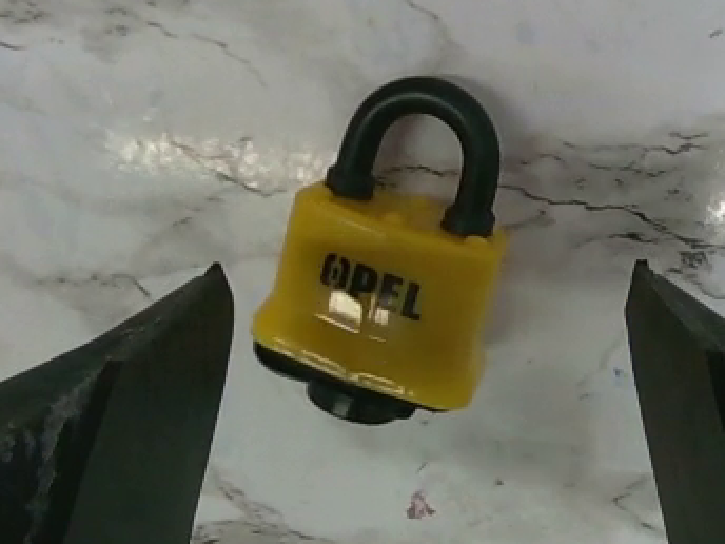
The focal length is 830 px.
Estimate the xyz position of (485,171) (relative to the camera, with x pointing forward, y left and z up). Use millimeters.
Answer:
(163, -25, 20)

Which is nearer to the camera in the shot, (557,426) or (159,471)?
(159,471)

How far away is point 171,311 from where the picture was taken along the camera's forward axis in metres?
0.13

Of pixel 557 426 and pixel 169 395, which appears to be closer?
pixel 169 395

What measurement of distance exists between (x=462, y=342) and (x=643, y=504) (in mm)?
76

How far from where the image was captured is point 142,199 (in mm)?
204

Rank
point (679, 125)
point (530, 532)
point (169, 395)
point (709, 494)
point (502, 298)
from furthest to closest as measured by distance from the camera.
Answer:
1. point (530, 532)
2. point (502, 298)
3. point (679, 125)
4. point (169, 395)
5. point (709, 494)

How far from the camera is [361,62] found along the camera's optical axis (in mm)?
177

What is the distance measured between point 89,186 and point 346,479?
0.10 m

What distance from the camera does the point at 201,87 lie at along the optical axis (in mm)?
189

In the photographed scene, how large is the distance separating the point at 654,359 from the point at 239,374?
0.386 feet

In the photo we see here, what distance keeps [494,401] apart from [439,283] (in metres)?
0.05

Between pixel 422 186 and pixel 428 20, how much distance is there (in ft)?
0.12

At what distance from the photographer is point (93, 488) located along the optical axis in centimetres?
10.1

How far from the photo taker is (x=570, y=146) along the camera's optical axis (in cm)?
17.3

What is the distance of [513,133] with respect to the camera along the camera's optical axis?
175 mm

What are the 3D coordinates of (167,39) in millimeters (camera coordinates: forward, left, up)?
(186, 43, 52)

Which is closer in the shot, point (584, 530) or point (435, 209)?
point (435, 209)

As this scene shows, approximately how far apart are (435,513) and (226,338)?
9.3 centimetres

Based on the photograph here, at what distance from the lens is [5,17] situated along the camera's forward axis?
194 mm

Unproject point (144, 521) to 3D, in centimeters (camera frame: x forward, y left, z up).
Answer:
(11.7, 2.8, -3.3)

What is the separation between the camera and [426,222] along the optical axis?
17.0 centimetres

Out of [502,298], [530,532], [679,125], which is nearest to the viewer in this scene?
[679,125]
